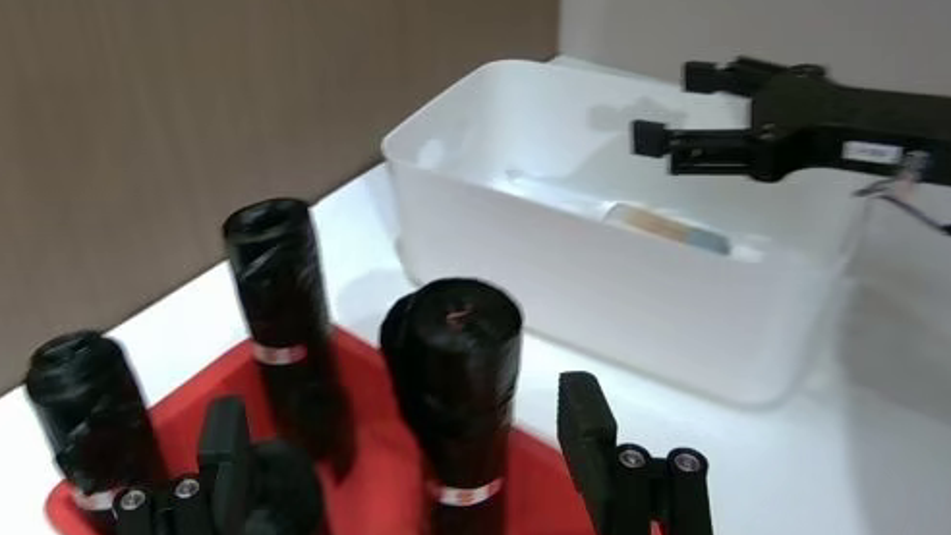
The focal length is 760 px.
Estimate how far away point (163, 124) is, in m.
0.56
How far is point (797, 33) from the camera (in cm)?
74.0
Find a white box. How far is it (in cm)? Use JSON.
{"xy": [513, 165], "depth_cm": 69.0}
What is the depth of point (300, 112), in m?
0.65
